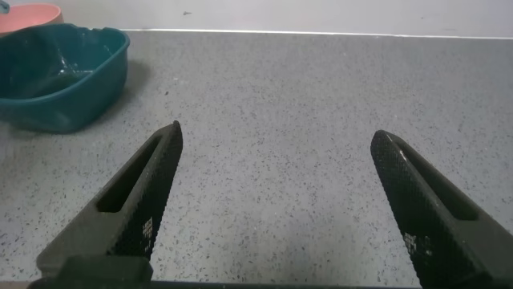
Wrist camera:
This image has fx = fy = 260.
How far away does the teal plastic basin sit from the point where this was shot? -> about 45.4 cm
